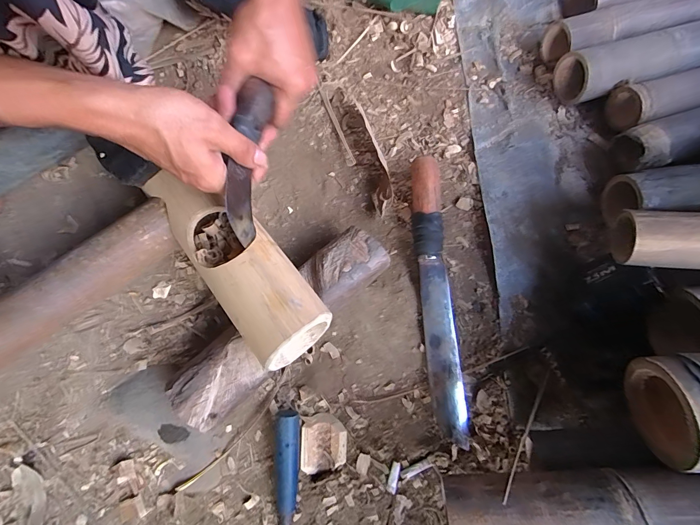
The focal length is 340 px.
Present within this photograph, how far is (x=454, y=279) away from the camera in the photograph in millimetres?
431

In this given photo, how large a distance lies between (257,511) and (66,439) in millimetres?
230

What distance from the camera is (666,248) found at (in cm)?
30.6

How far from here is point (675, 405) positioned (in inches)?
10.69

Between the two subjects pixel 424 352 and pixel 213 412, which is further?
pixel 424 352

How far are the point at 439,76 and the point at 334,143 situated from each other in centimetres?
19.9

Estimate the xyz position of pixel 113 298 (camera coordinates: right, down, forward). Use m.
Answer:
(-0.298, 0.046, 0.435)

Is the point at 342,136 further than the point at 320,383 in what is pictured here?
Yes

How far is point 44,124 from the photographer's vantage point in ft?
0.747

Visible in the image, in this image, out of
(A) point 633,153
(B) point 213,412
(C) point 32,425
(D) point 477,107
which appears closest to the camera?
(B) point 213,412

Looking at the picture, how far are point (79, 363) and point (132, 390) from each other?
0.084m

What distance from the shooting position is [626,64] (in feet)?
1.422

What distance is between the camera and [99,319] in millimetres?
429

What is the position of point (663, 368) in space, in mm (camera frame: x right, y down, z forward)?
(238, 80, 261)

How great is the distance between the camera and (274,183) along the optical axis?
489 millimetres

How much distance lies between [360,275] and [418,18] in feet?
1.472

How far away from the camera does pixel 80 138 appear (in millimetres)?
446

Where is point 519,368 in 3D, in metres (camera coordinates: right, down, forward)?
(0.196, 0.123, 0.400)

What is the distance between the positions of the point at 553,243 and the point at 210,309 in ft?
1.464

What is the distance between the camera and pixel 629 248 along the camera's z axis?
0.325 metres

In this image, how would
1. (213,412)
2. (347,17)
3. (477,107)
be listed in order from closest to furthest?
(213,412), (477,107), (347,17)

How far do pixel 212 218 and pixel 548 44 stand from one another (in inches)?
21.20

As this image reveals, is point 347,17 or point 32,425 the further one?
point 347,17
